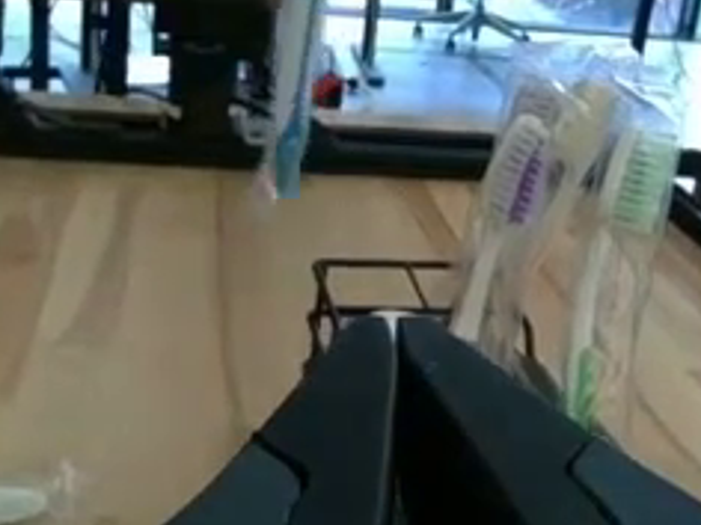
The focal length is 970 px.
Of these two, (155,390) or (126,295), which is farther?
(126,295)

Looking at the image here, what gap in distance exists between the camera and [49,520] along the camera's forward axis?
1.238 feet

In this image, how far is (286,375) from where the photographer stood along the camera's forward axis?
49.3cm

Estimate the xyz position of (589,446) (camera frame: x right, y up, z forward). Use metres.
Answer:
(0.018, -0.014, 0.076)

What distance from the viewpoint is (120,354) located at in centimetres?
49.1

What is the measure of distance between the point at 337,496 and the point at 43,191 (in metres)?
0.640

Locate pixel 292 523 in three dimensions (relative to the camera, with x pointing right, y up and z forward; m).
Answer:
(-0.004, -0.017, 0.064)

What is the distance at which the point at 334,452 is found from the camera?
0.241ft

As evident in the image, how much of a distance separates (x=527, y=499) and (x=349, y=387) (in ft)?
0.073

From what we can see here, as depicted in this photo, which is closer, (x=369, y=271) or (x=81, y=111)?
(x=369, y=271)

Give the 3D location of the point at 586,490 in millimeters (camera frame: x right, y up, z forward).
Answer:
(16, -16, 69)

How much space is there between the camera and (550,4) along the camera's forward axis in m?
4.199

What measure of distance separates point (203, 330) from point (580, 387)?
0.283 metres

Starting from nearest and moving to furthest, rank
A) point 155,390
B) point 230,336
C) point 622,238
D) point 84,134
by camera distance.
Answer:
1. point 622,238
2. point 155,390
3. point 230,336
4. point 84,134

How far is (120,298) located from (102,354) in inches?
2.35

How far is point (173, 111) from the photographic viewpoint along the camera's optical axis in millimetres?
757

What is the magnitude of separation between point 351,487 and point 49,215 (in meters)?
0.599

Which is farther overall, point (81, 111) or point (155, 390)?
point (81, 111)

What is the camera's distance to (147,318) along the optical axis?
1.724 ft

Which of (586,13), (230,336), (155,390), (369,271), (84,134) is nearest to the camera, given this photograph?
(155,390)

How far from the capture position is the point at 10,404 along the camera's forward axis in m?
0.441

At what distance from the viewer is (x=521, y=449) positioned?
7.5cm

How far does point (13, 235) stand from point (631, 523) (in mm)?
582
